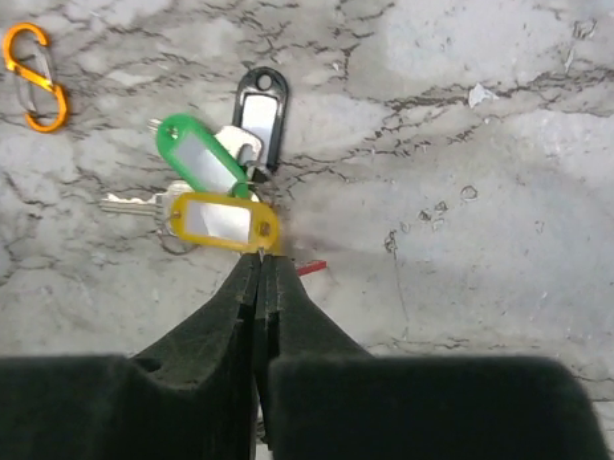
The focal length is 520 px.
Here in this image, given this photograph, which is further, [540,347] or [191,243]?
[191,243]

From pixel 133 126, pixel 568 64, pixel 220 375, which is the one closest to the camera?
pixel 220 375

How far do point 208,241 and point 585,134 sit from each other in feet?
0.498

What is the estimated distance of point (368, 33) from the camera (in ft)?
0.664

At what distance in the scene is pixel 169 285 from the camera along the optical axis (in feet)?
0.762

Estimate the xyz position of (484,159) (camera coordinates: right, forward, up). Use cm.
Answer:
(6.8, 20.1, 2.7)

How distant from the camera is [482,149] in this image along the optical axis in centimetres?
20.1

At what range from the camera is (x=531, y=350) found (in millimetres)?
207

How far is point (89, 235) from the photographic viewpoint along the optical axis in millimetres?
236

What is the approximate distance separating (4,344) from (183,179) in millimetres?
127

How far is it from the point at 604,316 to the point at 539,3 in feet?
0.391

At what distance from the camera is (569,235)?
0.654 ft

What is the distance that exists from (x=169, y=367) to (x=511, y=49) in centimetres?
17.8

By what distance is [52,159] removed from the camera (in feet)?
0.771

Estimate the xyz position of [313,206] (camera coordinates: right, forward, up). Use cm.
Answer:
(0.3, 21.6, 1.0)

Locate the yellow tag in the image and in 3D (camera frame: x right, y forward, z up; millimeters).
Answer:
(222,222), at (-35, 217, 3)

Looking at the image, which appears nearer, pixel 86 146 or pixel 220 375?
pixel 220 375

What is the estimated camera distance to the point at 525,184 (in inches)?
7.86

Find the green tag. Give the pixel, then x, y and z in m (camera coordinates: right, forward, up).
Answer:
[199,153], at (-0.045, 0.216, 0.032)
